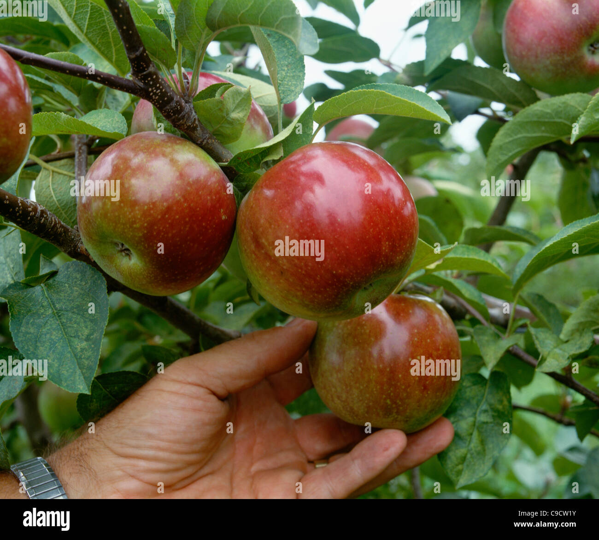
What is the distance between the camera and the leaf at (381, 103)?
=> About 37.5 cm
checking depth order, the spot at (505, 409) or the red apple at (328, 231) nearer the camera?
=> The red apple at (328, 231)
The spot at (521, 43) or the spot at (16, 118), which one's closer?
=> The spot at (16, 118)
From this vantage point, how far off is the spot at (382, 270)?
=> About 37.5 cm
